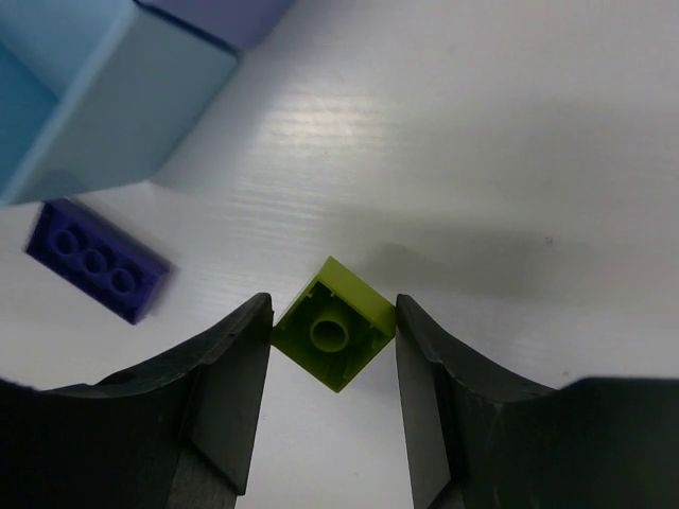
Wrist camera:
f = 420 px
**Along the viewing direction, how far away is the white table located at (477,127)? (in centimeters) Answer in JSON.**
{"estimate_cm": 16.8}

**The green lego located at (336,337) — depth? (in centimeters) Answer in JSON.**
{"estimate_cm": 14.1}

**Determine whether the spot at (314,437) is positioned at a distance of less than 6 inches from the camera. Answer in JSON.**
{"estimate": false}

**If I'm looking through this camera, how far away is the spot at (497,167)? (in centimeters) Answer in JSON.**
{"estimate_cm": 17.0}

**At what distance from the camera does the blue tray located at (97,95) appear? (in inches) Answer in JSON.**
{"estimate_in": 4.6}

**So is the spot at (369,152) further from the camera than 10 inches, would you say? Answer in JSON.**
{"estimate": false}

